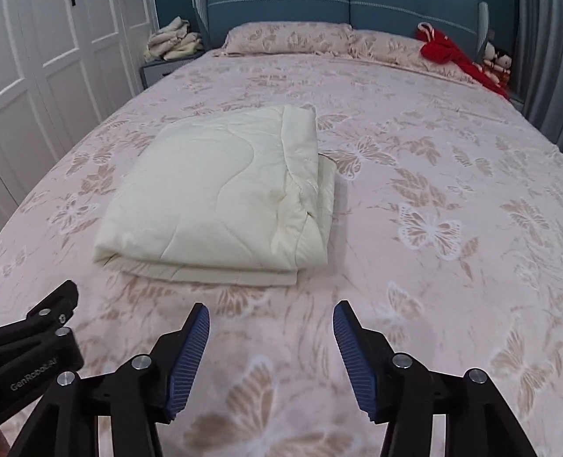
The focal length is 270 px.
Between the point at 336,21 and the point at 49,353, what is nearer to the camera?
the point at 49,353

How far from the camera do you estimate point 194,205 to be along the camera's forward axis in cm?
26.1

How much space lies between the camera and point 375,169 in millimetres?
459

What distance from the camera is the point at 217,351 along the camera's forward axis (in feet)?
0.816

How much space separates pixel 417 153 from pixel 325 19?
1.364m

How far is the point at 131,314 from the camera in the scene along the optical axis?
0.273 m

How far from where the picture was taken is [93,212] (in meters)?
0.400

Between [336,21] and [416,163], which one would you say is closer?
[416,163]

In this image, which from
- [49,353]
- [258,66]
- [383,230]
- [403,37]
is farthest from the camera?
[403,37]

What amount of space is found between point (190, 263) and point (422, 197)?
0.367m

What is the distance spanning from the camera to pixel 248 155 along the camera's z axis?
30.3 centimetres

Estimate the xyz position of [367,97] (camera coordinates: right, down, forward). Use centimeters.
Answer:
(26.2, -39.8, 73.0)

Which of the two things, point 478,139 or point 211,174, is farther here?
point 478,139

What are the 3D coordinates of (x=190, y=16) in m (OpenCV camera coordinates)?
(-0.640, -1.565, 1.463)

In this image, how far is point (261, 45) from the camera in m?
1.161

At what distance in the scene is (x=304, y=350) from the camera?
0.821 feet

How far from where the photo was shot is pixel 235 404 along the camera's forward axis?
0.211 meters

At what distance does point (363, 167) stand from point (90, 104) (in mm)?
1540

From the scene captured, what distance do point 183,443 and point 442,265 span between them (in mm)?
361

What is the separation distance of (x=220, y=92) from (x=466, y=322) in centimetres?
85.6

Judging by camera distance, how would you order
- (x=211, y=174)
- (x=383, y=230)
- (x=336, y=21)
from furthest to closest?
(x=336, y=21)
(x=383, y=230)
(x=211, y=174)

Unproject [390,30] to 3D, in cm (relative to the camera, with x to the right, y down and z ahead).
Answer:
(67.4, -122.1, 124.4)

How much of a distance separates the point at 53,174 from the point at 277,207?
0.628 metres
